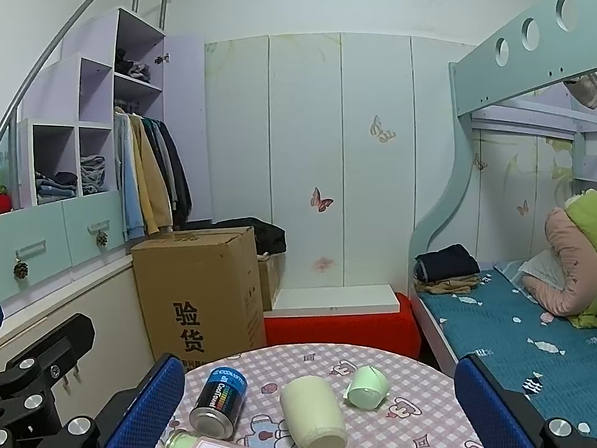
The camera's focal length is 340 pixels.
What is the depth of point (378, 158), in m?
1.75
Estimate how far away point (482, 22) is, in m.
1.49
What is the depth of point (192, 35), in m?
1.50
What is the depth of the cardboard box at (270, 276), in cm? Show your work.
Actual span ≈ 27.9 cm
Endpoints: (270, 255), (270, 309)
Apparent span = 309 - 255 = 54 px
Depth = focal length · actual span / apparent span = 340 · 27.9 / 54 = 175.7 cm
